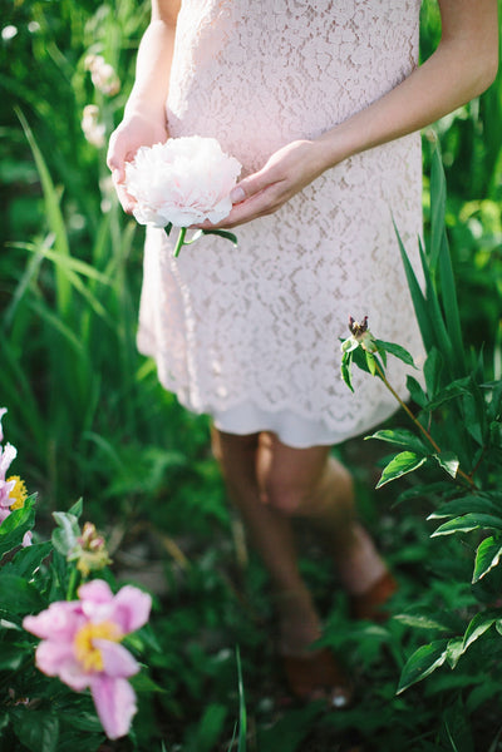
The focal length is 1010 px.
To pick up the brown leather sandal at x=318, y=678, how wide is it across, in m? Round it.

The brown leather sandal at x=318, y=678: about 0.08 m.

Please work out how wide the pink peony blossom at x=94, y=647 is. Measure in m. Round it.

About 0.10 m across.

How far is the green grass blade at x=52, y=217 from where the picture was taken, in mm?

Somewhere near 1607 mm.

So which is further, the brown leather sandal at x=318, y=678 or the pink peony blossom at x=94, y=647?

The brown leather sandal, it's more distant.

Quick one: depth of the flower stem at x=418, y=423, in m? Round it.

About 1.12 m from the camera.

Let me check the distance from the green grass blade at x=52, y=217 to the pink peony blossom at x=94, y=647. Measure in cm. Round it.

Roughly 88 cm.

